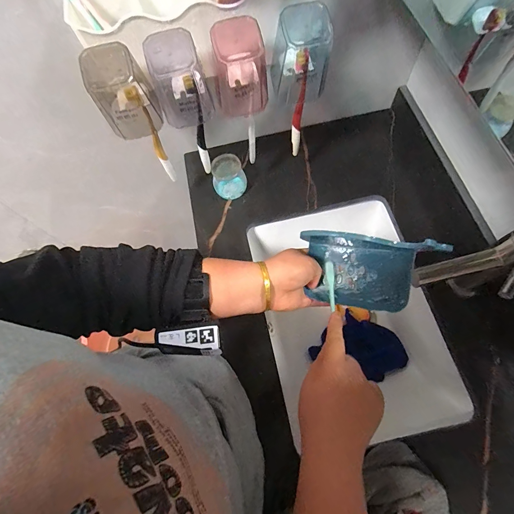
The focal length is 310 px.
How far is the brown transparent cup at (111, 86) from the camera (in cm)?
38.1
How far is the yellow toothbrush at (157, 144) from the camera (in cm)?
45.8
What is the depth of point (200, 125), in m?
0.452
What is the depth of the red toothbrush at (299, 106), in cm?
46.6
